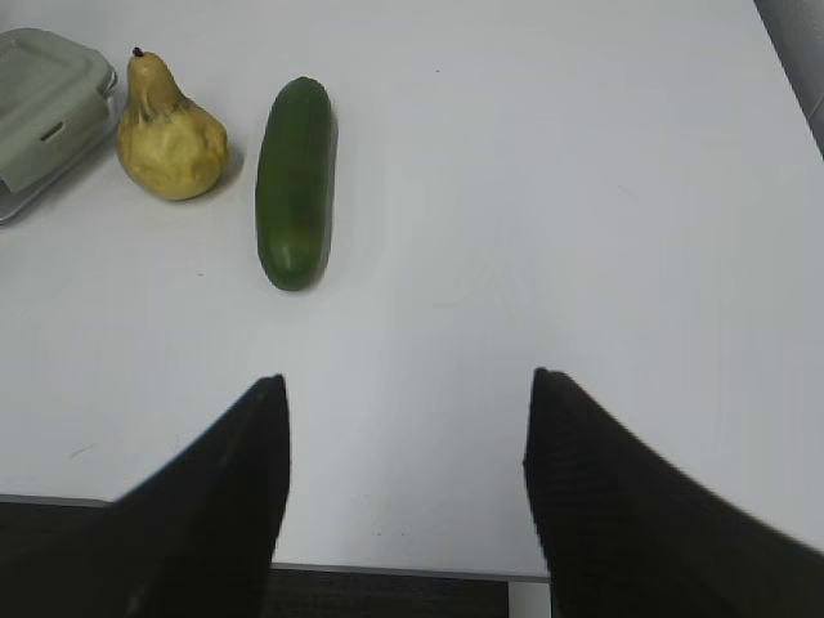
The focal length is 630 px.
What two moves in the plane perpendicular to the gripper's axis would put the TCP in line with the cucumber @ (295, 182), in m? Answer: 0.065 m left, 0.030 m down
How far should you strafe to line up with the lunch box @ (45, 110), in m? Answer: 0.221 m left
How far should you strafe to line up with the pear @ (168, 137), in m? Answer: 0.141 m left
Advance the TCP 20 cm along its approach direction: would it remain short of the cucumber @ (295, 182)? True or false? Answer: true
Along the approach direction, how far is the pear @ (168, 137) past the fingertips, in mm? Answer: 293 mm
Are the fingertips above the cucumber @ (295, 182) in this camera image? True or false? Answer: false
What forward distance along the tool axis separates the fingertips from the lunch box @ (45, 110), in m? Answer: 0.314 m
